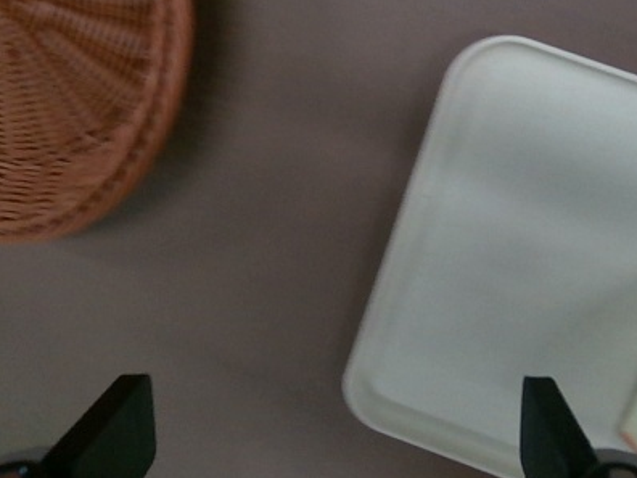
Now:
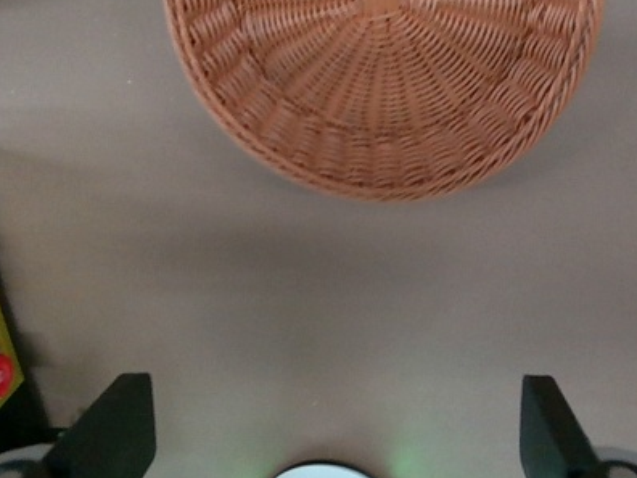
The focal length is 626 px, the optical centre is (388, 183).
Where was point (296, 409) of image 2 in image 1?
out of view
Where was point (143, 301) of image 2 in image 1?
out of view
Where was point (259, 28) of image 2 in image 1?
out of view
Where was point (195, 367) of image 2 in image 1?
out of view
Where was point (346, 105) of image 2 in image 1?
out of view
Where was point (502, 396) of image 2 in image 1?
out of view
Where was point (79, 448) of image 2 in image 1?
on the gripper
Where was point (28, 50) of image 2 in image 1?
out of view
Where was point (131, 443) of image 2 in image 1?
on the gripper
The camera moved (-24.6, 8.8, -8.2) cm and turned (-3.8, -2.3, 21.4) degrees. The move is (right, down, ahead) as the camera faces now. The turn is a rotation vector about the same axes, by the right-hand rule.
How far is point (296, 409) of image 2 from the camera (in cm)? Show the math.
In image 1: out of view, so can't triangulate
Depth ≈ 63.7 cm
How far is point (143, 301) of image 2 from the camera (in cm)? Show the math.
In image 1: out of view, so can't triangulate
Depth ≈ 59.7 cm
